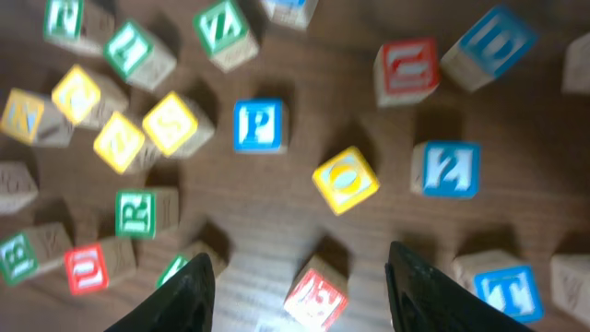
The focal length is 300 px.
<question>To line up with the block at (496, 41), should the gripper slide right or left?</question>
<answer>right</answer>
<question>Left or right: which way does the block at (496, 41) travel to reach the wooden cube at (35, 124) in this shot?</question>
<answer>left</answer>
<question>To get to the wooden cube at (35, 124), does the block at (496, 41) need to travel up or down in the frame?</question>
<answer>down</answer>
